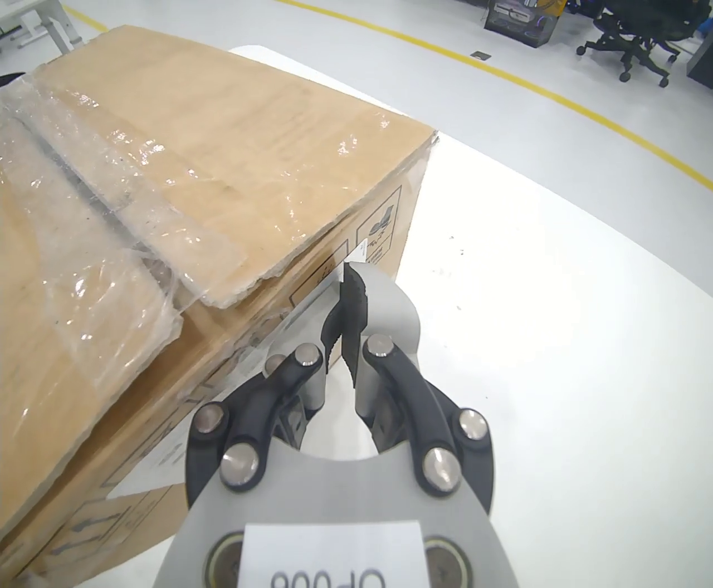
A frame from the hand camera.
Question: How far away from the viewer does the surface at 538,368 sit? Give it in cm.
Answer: 22.4 centimetres

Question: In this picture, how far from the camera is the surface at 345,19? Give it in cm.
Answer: 204.6 centimetres

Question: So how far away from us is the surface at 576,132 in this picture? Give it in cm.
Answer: 131.2 centimetres

